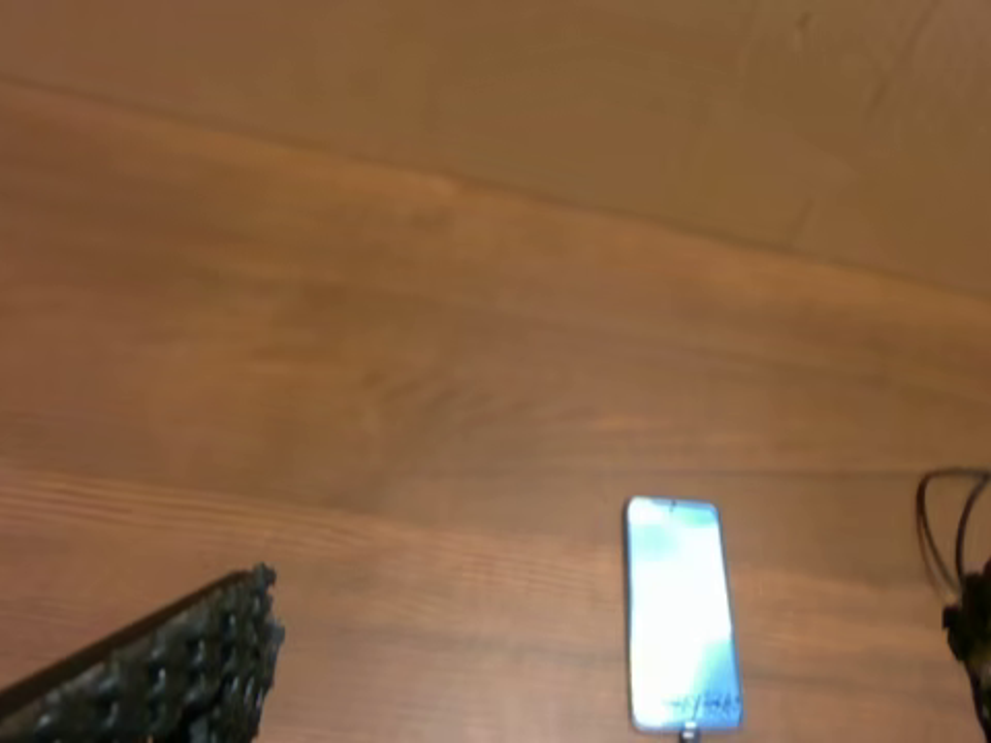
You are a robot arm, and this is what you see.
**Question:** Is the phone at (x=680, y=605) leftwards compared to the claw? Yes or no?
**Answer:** No.

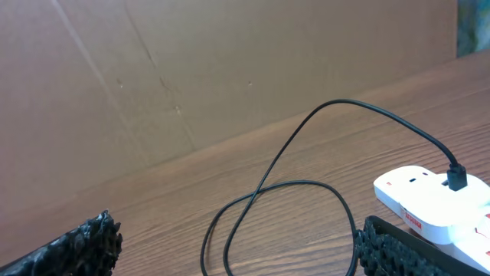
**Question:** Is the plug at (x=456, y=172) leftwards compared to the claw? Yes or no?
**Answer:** No.

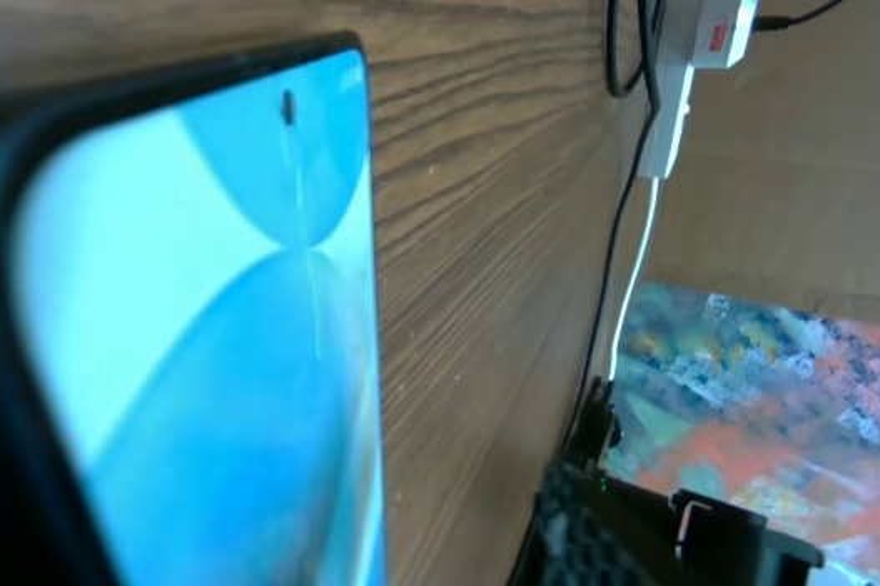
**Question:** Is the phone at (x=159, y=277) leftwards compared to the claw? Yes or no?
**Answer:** Yes.

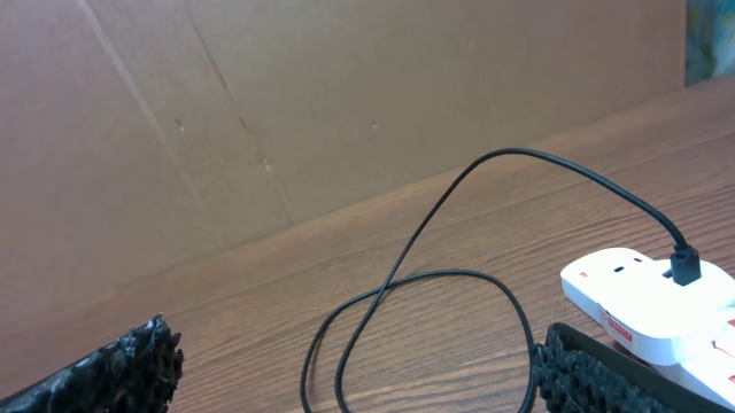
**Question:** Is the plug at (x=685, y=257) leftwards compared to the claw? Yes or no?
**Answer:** No.

